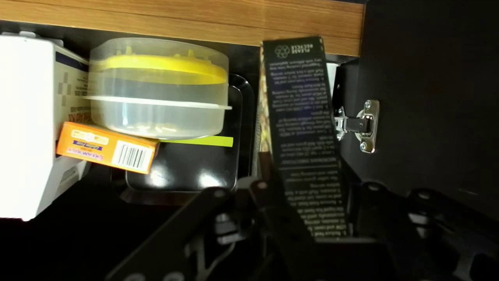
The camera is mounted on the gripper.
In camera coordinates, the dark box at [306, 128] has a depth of 14 cm.
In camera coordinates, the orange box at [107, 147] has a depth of 34 cm.
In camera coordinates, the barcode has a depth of 35 cm.
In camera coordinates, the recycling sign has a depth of 15 cm.
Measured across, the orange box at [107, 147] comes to 4 cm.
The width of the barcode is 3 cm.
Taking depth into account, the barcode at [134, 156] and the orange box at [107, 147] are 3 cm apart.
